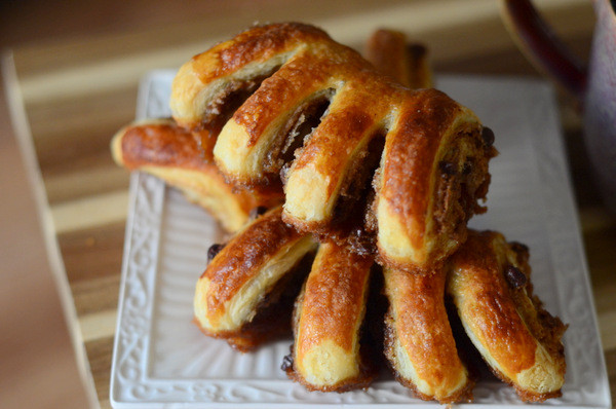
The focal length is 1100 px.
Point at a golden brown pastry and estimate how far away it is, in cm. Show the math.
Position in the image: (341, 138)
Endpoints: (190, 61), (479, 209)
Size in the image = √((479 - 190)² + (209 - 61)²) = 325 px
Actual size ≈ 10.0 cm
Distance = focal length · actual size / size in the image = 1100 · 10.0 / 325 = 33.8 cm
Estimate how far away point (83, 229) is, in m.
0.438
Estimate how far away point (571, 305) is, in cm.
38.3
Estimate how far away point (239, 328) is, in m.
0.364
